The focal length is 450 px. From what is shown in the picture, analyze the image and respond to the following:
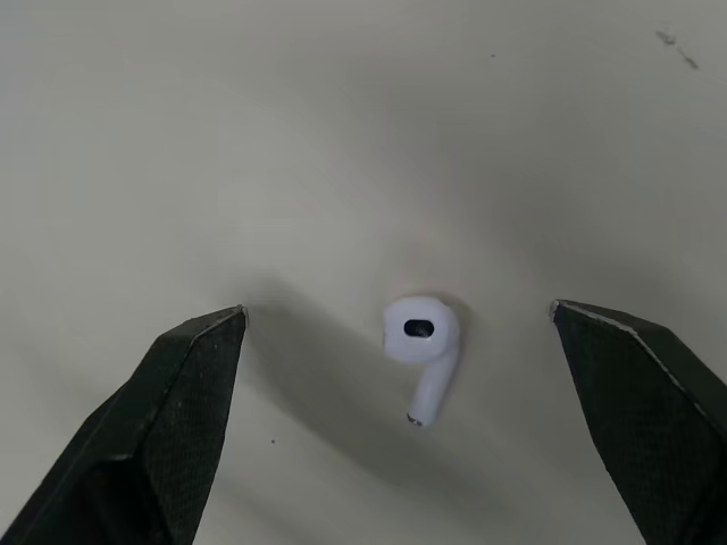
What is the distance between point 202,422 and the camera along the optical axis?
7.7 centimetres

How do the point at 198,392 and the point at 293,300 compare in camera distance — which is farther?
the point at 293,300

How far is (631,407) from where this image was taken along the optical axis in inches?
2.89

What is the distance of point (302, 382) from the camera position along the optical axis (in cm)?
11.0

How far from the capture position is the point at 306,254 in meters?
0.105

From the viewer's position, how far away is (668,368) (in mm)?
66

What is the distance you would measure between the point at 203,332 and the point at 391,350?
4.2 cm

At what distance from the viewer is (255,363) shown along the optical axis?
11.0cm

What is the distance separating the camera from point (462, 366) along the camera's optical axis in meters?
0.106

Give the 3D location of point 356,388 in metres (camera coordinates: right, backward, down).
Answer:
(-0.002, -0.109, 0.028)

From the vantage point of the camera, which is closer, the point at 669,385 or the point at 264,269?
the point at 669,385

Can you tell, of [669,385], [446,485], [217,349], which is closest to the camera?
[669,385]

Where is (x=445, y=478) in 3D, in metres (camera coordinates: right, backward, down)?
(0.020, -0.111, 0.051)

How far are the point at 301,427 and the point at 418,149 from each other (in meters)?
0.073

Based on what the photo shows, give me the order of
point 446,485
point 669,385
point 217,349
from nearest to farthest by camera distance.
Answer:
point 669,385 → point 217,349 → point 446,485

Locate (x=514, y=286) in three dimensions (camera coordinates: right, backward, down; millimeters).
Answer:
(34, -102, 3)

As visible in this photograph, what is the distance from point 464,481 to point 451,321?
0.142 feet

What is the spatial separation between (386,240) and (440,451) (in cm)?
5.4

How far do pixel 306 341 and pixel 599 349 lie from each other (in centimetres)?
6.3

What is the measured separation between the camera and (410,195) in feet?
0.328

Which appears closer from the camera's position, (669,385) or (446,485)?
(669,385)

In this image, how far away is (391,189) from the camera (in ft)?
0.329
